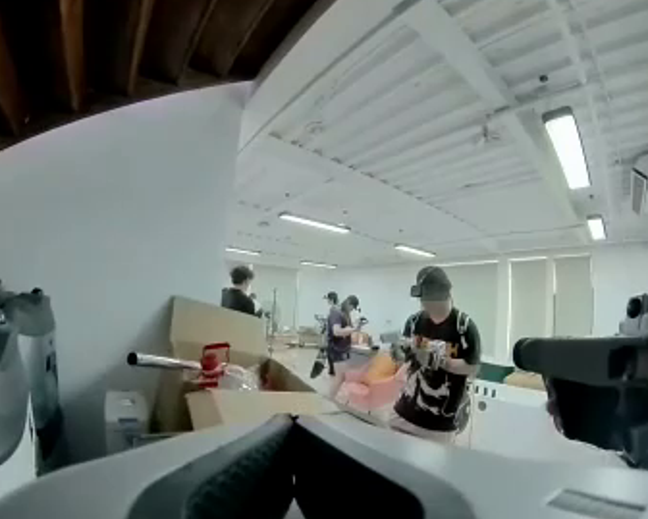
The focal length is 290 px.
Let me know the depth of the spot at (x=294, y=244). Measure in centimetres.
Around 516.1 centimetres.
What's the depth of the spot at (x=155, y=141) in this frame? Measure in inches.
53.0 inches from the camera.
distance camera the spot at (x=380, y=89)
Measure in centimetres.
Approximately 194.4 centimetres.
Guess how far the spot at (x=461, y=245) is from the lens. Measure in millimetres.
Close to 5353 millimetres.
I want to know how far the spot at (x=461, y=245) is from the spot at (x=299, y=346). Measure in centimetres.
~355.7 centimetres
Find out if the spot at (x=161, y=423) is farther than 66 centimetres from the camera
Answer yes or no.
Yes
